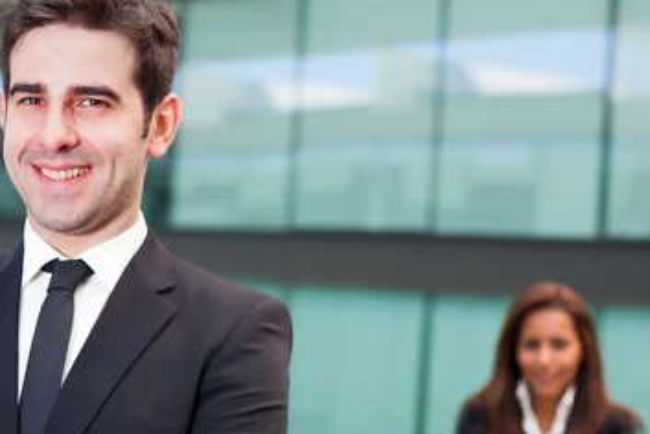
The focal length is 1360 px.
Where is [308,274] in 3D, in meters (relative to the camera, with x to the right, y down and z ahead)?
(-0.15, 0.52, 12.27)

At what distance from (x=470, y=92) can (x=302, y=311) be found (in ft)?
8.37

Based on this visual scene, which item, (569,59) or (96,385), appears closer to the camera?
(96,385)

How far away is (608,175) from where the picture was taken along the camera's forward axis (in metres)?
10.5

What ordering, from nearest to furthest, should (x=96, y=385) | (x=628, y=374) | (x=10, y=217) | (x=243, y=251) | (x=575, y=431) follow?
1. (x=96, y=385)
2. (x=575, y=431)
3. (x=628, y=374)
4. (x=243, y=251)
5. (x=10, y=217)

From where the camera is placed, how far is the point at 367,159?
12030 mm

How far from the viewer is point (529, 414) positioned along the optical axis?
449 centimetres

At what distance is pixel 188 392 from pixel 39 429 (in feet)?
0.77

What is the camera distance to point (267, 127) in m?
12.8

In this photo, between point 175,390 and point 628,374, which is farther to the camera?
point 628,374

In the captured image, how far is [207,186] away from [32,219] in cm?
1110

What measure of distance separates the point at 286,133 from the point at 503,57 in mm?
2375

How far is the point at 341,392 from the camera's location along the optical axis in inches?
473

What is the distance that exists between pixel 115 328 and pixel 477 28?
31.3 ft

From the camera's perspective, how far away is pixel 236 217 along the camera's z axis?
42.4 ft

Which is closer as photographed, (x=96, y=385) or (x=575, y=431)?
(x=96, y=385)

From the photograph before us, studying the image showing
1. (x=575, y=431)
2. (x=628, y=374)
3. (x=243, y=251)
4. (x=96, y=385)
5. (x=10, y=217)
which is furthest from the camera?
(x=10, y=217)

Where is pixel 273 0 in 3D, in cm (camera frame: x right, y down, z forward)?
(-49, -204, 1294)

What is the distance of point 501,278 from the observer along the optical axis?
35.8 feet

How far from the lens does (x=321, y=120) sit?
40.6ft

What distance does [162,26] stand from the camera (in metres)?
2.14

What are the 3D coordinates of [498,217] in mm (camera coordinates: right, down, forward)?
(1397, 9, 11102)

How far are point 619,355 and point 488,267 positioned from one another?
126 cm
